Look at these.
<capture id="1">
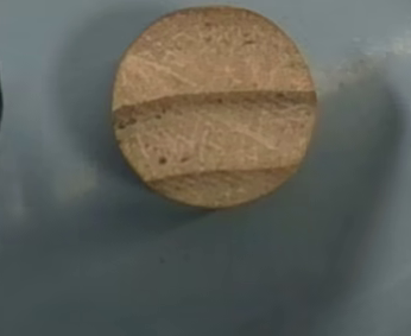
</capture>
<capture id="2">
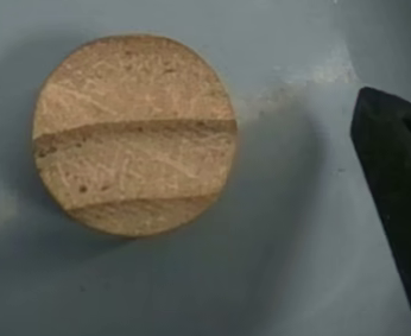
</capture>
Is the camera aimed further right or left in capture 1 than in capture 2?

left

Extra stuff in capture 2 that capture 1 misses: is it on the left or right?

right

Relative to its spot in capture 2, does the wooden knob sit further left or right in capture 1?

right

